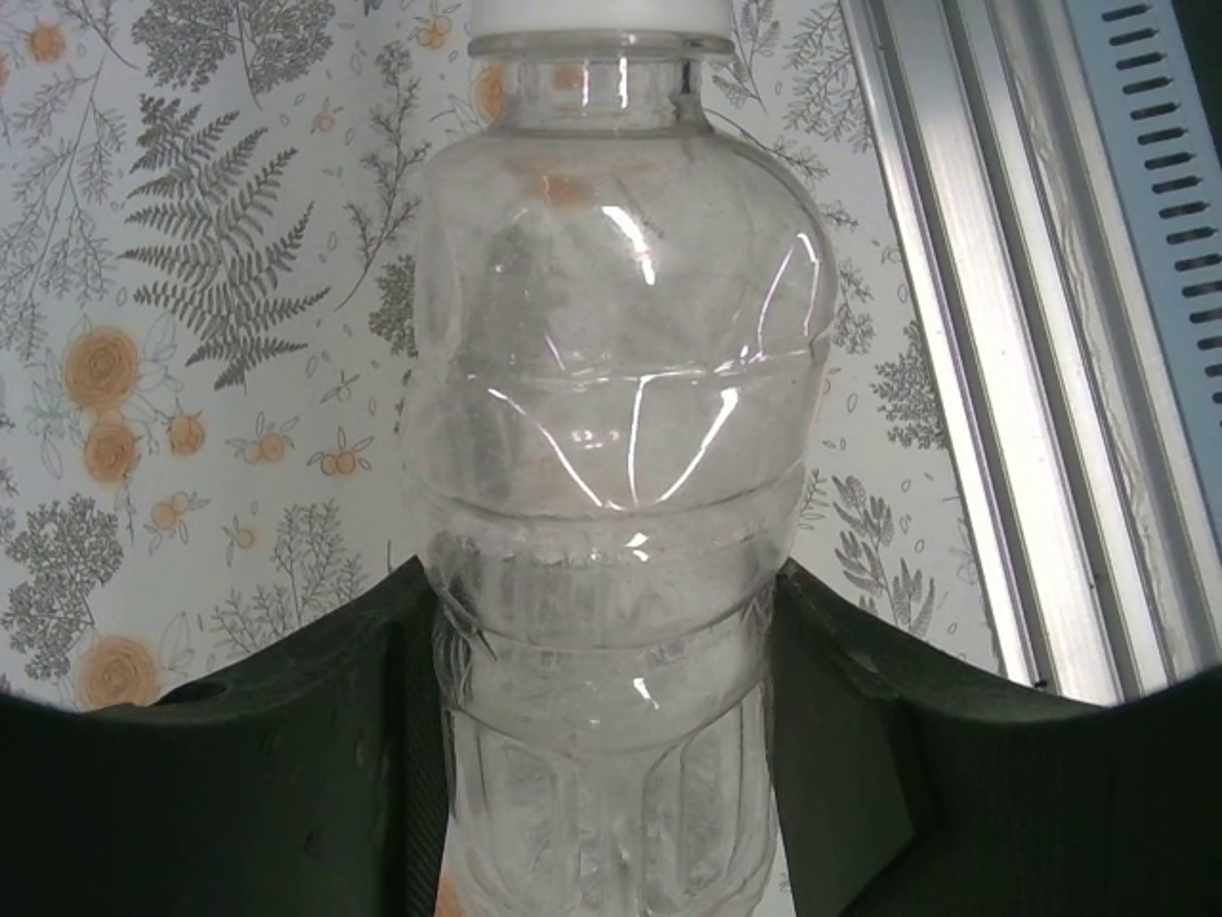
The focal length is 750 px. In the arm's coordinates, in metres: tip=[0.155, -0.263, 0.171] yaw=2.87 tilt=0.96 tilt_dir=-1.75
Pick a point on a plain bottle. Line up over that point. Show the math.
Plain bottle: at (621, 421)
Spot straight below the gripper: (610, 554)
Gap right in the image ≈ 0.011 m
Gap up in the image ≈ 0.017 m
Image right, in the arm's axes = (cos(yaw), sin(yaw)) = (cos(2.87), sin(2.87)) = (-0.963, 0.268)
Image up, in the arm's axes = (-sin(yaw), cos(yaw)) = (-0.268, -0.963)
Move = gap right · image right + gap up · image up = 0.011 · (-0.963, 0.268) + 0.017 · (-0.268, -0.963) = (-0.015, -0.013) m
Target = tip + move = (0.155, -0.263) + (-0.015, -0.013) = (0.140, -0.276) m
Distance to move = √((-0.015)² + (-0.013)²) = 0.01985 m
Lined up before the move (within 0.02 m)? 0.01985 < 0.02, so yes
